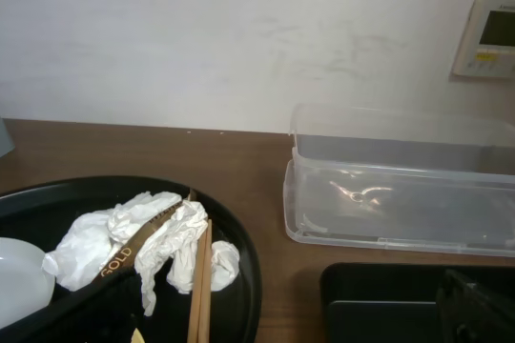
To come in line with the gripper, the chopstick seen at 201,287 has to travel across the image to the right.
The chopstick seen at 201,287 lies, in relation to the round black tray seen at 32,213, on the right side of it in the image.
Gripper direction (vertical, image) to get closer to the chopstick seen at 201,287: down.
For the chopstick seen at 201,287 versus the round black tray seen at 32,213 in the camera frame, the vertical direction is down.
